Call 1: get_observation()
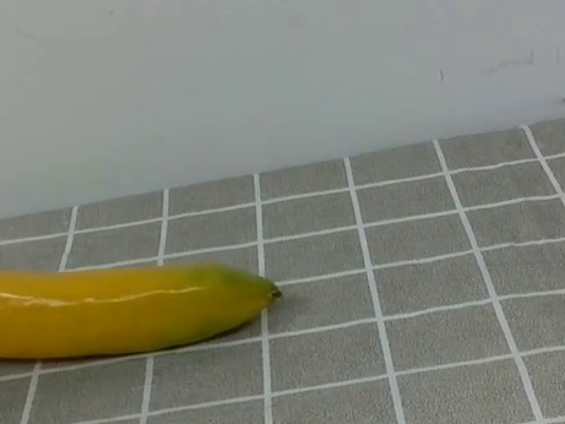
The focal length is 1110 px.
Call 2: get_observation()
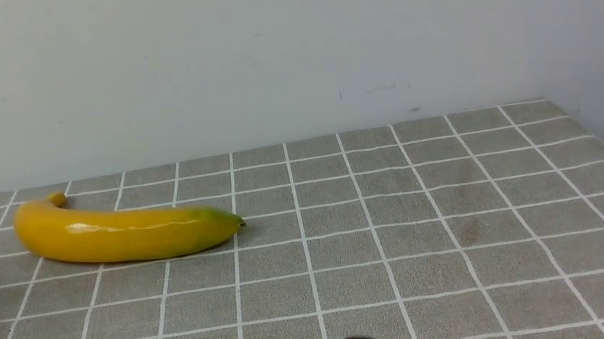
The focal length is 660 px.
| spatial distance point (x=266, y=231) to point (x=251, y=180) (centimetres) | 7.9 |
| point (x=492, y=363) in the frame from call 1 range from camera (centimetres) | 41.2 |
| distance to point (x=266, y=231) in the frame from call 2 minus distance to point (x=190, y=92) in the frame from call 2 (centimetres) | -9.3 |
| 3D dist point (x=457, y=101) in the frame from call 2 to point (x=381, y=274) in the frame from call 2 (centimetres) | 24.0 |
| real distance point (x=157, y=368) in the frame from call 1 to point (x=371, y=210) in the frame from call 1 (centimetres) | 14.1 |
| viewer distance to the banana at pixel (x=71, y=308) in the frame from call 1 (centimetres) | 45.2 |
